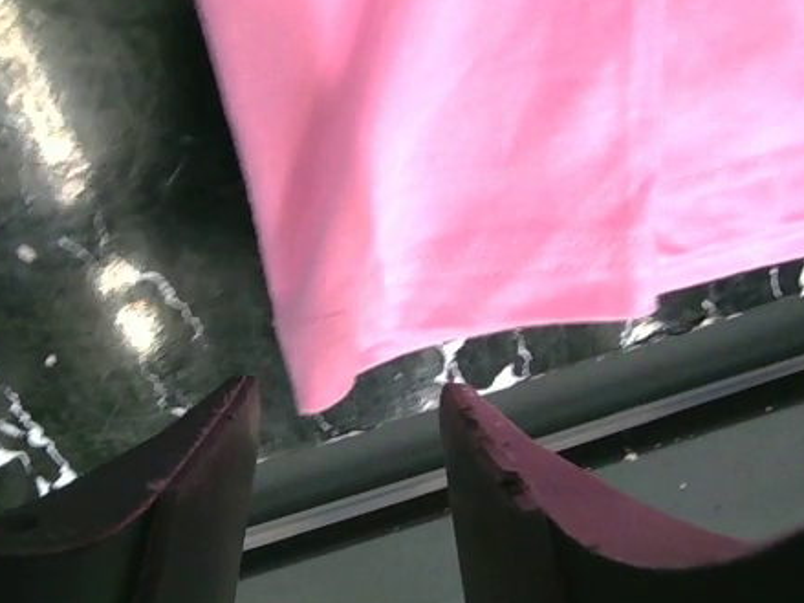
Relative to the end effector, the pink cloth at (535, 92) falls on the right.
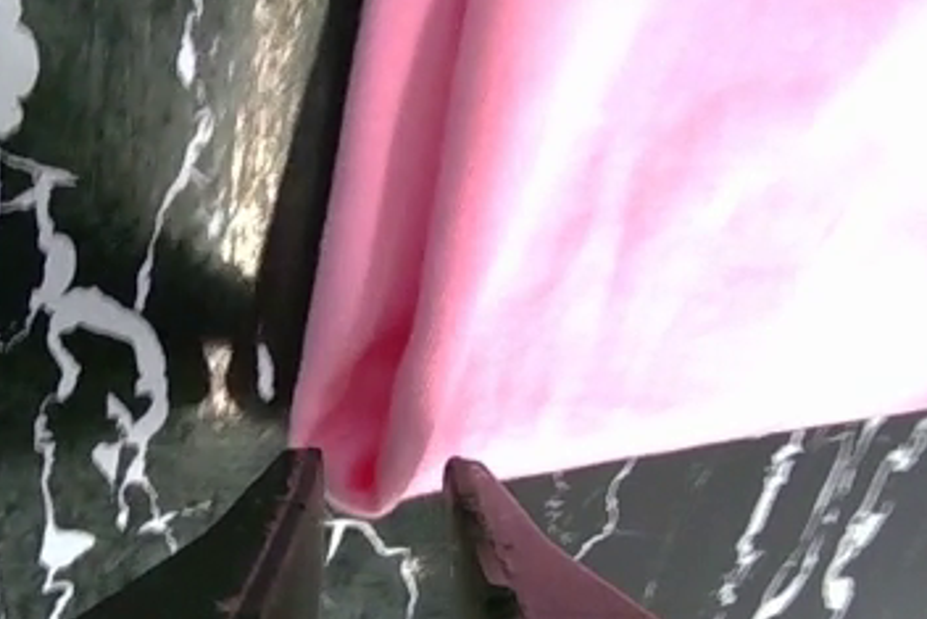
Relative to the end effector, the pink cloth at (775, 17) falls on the right.
